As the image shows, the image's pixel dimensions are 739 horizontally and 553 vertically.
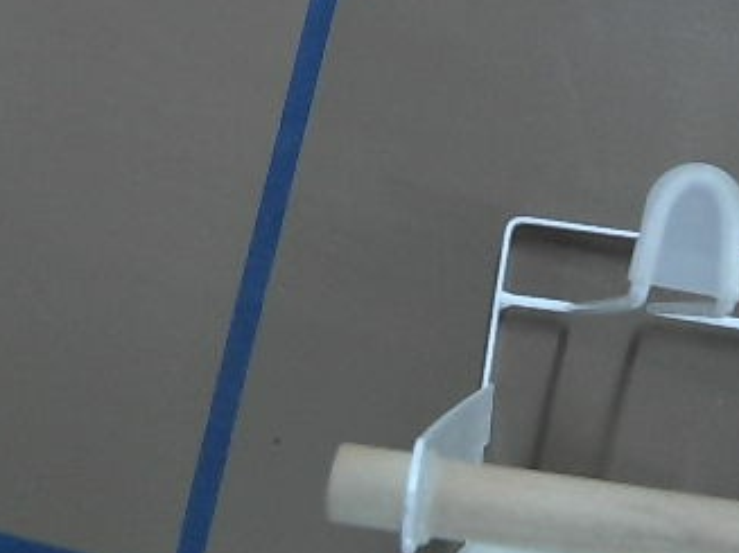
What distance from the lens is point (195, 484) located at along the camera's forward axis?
374mm

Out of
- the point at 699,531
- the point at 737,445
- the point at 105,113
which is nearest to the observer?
the point at 699,531

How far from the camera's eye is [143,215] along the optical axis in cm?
38.2

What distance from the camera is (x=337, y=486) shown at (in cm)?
18.4

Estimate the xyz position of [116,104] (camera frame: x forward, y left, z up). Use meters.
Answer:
(0.386, 0.091, 0.062)

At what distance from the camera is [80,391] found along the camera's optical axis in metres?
0.384

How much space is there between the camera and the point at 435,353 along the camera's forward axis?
0.357m

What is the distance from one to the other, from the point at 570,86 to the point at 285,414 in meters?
0.149

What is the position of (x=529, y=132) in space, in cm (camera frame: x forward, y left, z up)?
(35.4, -5.5, 5.0)

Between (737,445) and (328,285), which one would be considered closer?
(737,445)

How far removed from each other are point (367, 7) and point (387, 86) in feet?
0.098

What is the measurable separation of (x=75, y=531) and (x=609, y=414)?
0.616 feet

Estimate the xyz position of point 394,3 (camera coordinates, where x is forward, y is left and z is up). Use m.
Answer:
(0.366, -0.009, 0.097)

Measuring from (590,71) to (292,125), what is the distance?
10.7cm

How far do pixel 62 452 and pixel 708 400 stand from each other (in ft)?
0.730

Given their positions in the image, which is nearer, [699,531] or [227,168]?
[699,531]

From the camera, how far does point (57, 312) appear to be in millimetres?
387

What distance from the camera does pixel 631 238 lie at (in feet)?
1.126

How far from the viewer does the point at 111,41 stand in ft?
1.269

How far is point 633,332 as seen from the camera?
0.341 meters

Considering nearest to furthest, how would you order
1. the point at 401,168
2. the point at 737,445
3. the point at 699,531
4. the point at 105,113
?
the point at 699,531 < the point at 737,445 < the point at 401,168 < the point at 105,113

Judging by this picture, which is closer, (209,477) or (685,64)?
(685,64)
